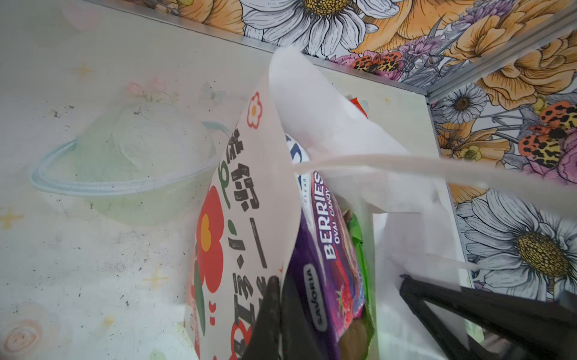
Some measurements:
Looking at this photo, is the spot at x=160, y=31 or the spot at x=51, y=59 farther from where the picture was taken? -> spot at x=160, y=31
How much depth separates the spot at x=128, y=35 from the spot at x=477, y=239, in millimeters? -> 285
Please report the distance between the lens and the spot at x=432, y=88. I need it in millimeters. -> 739
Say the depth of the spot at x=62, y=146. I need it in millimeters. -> 288
